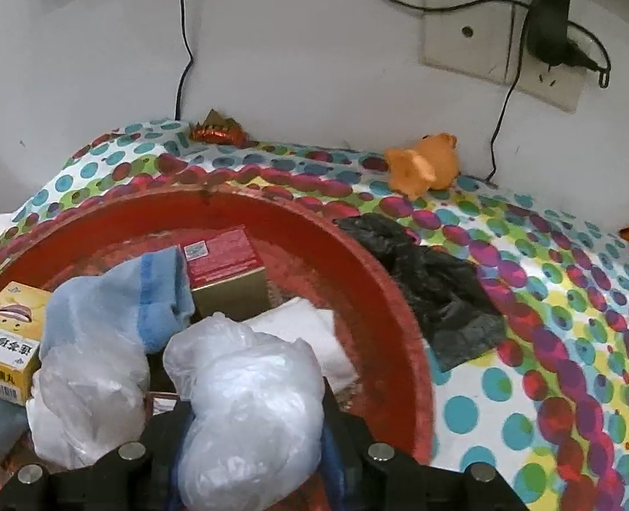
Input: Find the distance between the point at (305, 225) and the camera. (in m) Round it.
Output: The depth is 0.24 metres.
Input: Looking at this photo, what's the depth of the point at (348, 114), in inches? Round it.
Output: Looks like 14 inches.
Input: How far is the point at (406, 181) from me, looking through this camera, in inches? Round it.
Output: About 12 inches from the camera.
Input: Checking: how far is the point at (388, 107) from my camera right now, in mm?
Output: That's 338 millimetres.
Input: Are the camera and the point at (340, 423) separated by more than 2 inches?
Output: Yes
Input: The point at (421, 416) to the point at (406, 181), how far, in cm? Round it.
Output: About 22 centimetres.
